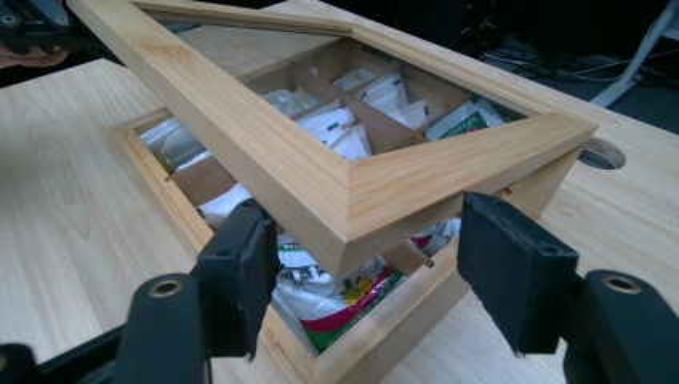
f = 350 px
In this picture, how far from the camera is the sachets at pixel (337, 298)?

The sachets at pixel (337, 298) lies at roughly 17.2 cm from the camera.

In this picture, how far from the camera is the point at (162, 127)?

The point at (162, 127) lies at roughly 24.5 cm from the camera.

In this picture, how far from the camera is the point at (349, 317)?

The point at (349, 317) lies at roughly 17.1 cm from the camera.

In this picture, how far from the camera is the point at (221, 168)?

The point at (221, 168) lies at roughly 22.6 cm from the camera.

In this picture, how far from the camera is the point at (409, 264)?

The point at (409, 264) lies at roughly 17.7 cm from the camera.

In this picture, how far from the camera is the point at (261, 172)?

The point at (261, 172) lies at roughly 9.2 cm from the camera.

